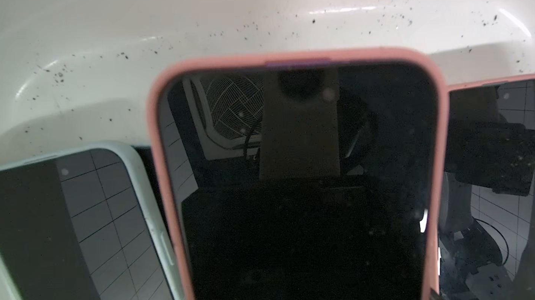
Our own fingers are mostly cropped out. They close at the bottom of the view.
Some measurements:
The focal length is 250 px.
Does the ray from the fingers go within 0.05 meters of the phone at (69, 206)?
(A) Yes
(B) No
(B)
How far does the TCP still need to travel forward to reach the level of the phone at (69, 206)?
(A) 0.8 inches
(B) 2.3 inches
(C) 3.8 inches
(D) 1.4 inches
(D)
